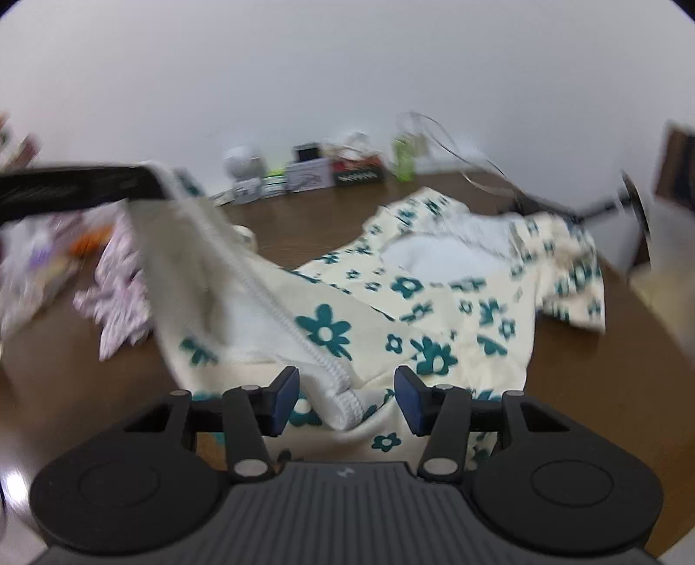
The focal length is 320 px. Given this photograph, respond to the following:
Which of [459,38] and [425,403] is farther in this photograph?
[459,38]

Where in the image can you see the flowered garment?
[417,312]

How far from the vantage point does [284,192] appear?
679mm

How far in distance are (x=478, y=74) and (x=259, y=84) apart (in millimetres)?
496

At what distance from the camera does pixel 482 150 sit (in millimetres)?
659

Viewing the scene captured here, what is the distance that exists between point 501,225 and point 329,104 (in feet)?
1.628

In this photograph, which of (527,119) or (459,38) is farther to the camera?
(527,119)

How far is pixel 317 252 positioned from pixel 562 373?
30.6cm

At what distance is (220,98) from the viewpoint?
61.7 centimetres

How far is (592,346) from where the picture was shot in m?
0.197

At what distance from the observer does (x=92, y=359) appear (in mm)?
290

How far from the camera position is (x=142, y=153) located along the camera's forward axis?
681 mm

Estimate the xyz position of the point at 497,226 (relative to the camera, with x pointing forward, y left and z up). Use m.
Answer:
(0.345, -0.172, 0.080)

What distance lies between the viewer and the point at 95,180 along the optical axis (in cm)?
8.5

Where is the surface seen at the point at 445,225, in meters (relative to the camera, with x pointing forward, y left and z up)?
(0.365, -0.113, 0.082)

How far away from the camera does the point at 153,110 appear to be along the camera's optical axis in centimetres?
61.9

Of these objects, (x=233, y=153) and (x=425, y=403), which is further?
(x=233, y=153)

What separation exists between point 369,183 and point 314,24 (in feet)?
1.299
